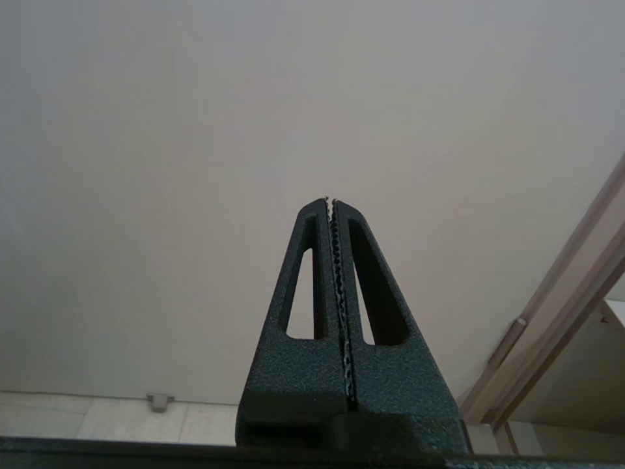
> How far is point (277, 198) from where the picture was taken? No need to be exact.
53 centimeters
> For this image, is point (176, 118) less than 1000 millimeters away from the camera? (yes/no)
yes
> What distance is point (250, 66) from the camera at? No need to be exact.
43 centimeters
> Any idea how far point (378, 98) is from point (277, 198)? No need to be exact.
17 centimeters
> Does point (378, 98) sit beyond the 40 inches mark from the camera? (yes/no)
no
